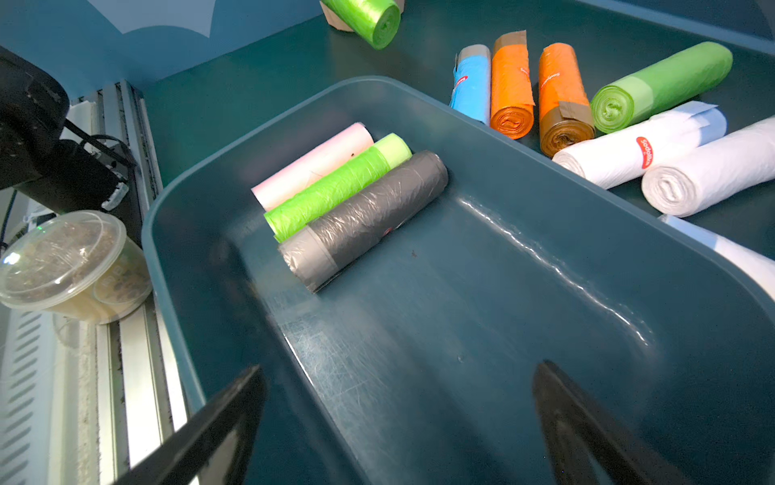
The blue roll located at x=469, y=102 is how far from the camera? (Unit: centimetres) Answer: Depth: 30.5 cm.
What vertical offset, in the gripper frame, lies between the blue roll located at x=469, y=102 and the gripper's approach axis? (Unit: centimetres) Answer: You need 7.2 cm up.
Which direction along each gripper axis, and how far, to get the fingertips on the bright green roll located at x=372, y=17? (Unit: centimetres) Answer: 2.2 cm to the left, 14.5 cm up and 27.4 cm forward, gripper frame.
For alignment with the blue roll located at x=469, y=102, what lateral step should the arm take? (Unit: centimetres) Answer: For the blue roll located at x=469, y=102: 8.6 cm to the right.
